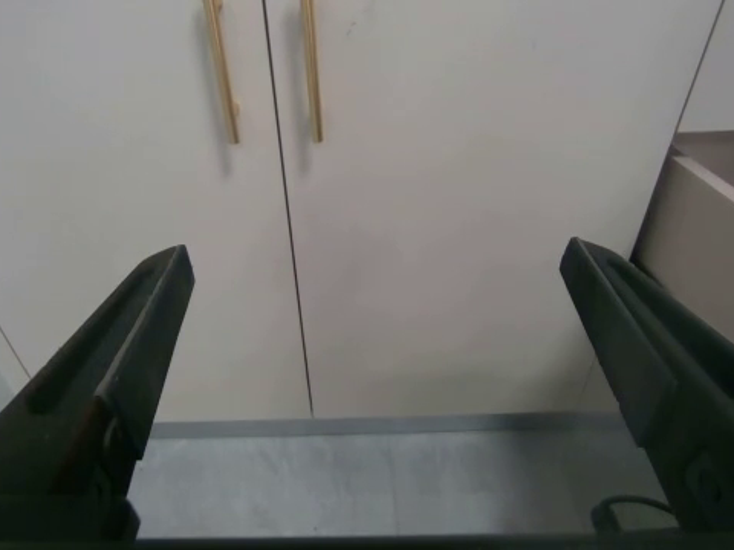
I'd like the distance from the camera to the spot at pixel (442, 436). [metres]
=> 0.830
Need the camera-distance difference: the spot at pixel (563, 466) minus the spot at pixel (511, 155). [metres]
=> 0.278
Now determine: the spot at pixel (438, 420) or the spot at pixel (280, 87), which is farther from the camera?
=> spot at pixel (438, 420)
